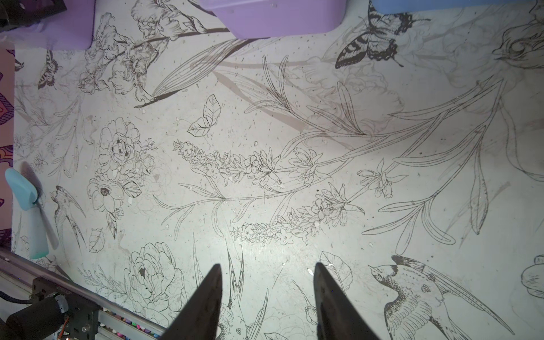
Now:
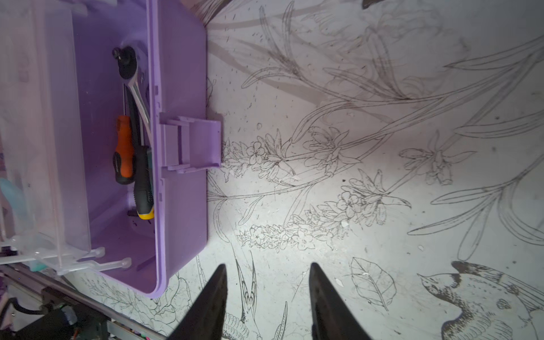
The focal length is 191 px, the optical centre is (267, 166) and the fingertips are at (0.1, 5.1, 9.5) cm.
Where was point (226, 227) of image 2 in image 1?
[222, 224]
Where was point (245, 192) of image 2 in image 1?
[240, 195]
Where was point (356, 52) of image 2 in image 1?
[330, 97]
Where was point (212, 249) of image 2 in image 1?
[208, 243]
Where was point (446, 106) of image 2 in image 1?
[389, 142]
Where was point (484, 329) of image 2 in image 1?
[413, 308]
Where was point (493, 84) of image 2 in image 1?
[418, 130]
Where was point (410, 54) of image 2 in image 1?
[366, 104]
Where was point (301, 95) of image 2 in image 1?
[290, 123]
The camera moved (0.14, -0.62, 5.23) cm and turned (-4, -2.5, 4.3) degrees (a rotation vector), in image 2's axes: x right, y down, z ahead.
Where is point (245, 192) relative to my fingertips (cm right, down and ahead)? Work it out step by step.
Same point in image 1: (240, 195)
Lens distortion: small
With the camera's turn undone = (240, 195) rotated by (4, 2.5, -4.3) degrees = (250, 183)
Parallax in y = 183 - 192 = -9 px, too small to triangulate
Estimated depth ~ 21.2 cm
Right of the camera ~ -2.4 cm
Down from the camera ~ 2.7 cm
Offset = (right, down, depth) - fingertips = (-2.4, 2.7, 21.2) - (0.1, 5.1, 9.5) = (-2.5, -2.4, 11.7) cm
Between the fingers? no
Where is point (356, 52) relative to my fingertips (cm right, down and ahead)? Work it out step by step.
Same point in image 1: (330, 97)
Lens distortion: small
With the camera's turn undone = (330, 97) rotated by (4, 2.5, -4.3) degrees = (335, 75)
Parallax in y = 75 - 52 = 23 px
Pixels from centre = 75 - 166 = -91 px
Depth = (focal length * move down - pixels from centre * move ahead) / parallax = (191 * (-0.62) - (-91) * 5.23) / 23 = (-118.42 - (-475.93)) / 23 = 357.51 / 23 = 15.5 cm
Right of the camera ~ 7.3 cm
Down from the camera ~ -8.6 cm
Offset = (right, down, depth) - fingertips = (7.3, -8.6, 15.5) - (0.1, 5.1, 9.5) = (7.2, -13.7, 6.0) cm
Between the fingers? no
